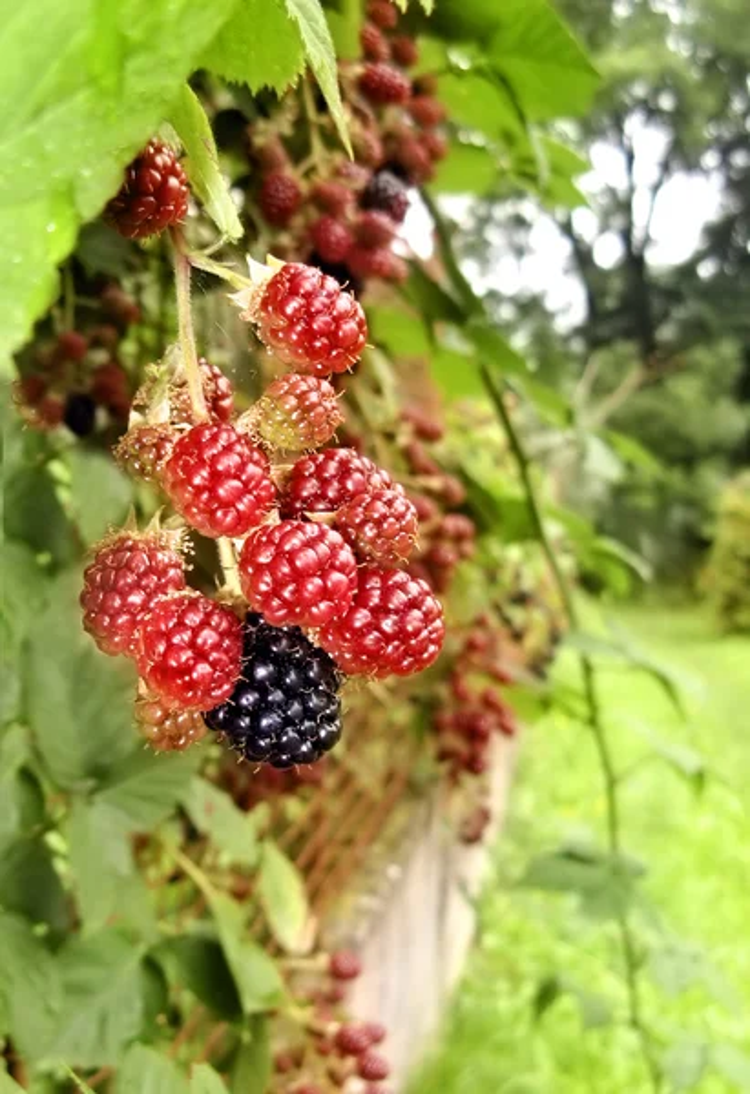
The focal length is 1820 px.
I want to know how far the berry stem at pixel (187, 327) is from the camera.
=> 0.252 m
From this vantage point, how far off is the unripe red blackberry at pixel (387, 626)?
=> 0.263 m
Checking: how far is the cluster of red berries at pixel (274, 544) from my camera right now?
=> 0.254 m
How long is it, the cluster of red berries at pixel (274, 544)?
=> 0.071 m
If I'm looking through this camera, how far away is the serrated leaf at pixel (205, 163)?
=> 0.261 m
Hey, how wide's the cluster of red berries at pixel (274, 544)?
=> 0.043 m
